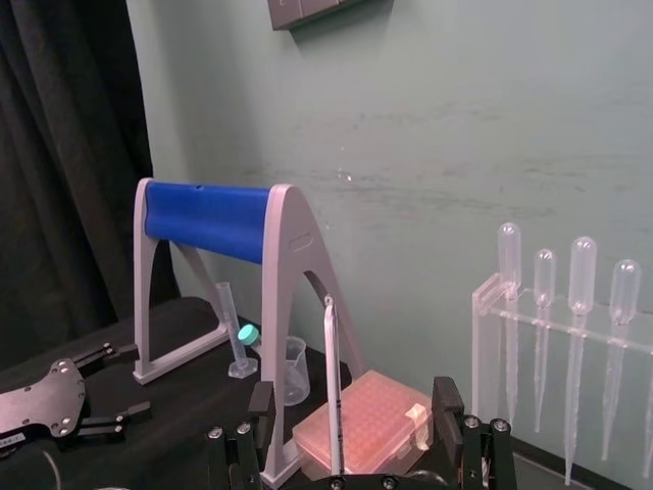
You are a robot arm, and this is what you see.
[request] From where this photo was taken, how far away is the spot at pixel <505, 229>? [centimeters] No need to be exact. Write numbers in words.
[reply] twenty-eight centimetres
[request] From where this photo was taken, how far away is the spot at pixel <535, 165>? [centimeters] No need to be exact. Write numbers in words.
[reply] fifty-five centimetres
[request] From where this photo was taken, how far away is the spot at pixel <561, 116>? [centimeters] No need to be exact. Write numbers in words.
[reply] fifty-one centimetres
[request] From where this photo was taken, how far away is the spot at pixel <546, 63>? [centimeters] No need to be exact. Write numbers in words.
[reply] fifty centimetres
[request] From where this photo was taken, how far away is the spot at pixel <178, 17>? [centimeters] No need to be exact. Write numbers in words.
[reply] one hundred two centimetres
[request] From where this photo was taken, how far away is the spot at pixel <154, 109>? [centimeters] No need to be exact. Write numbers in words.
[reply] one hundred twenty-seven centimetres
